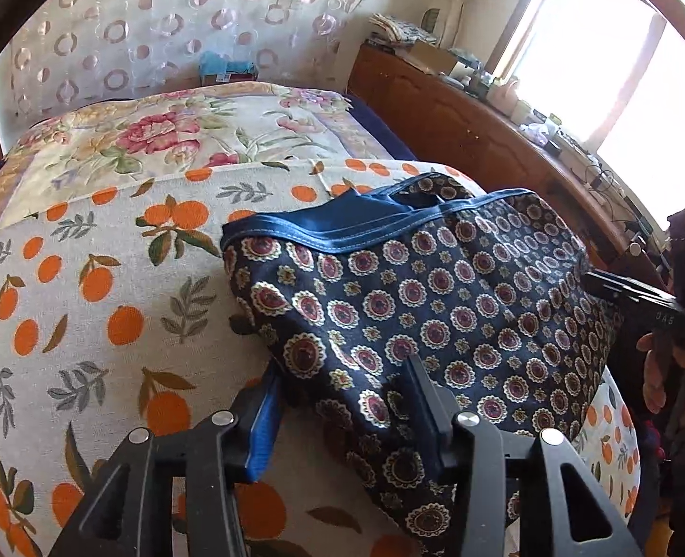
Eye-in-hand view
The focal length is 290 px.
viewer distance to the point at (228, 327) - 12.9 cm.
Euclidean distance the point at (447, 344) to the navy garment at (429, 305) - 2.1 cm.
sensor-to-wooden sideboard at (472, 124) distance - 117.7 cm.
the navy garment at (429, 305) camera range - 13.7 cm.
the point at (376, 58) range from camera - 150.6 cm.
